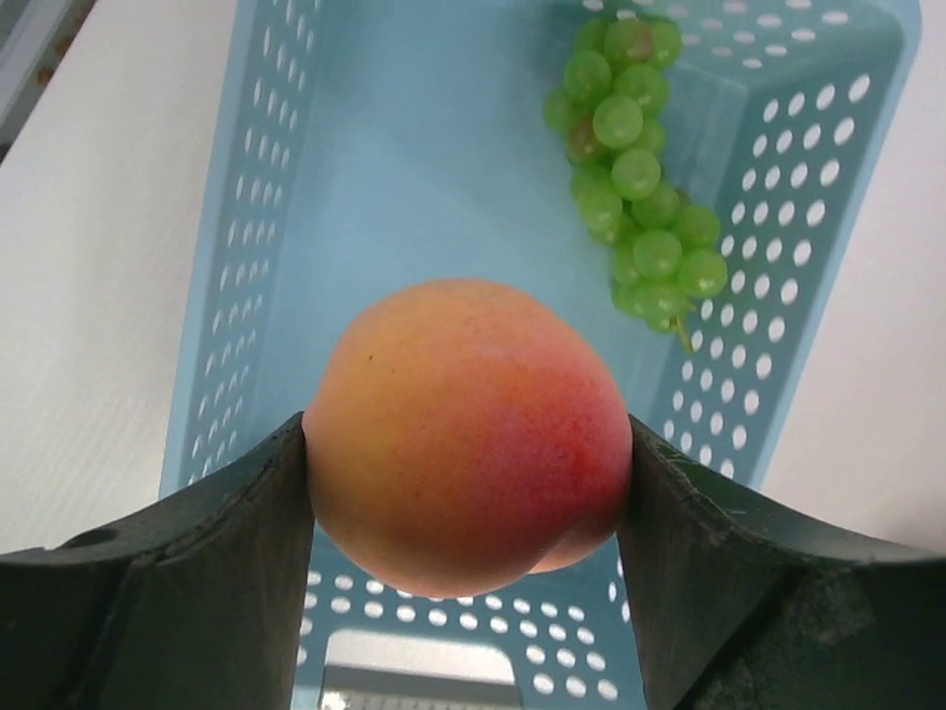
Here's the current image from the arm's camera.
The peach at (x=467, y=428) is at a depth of 10 centimeters.
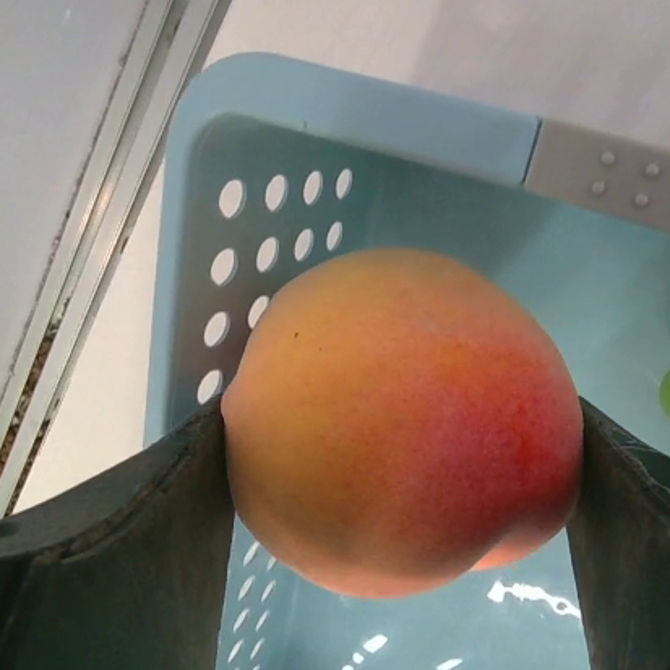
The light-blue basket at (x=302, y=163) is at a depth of 15 centimeters.
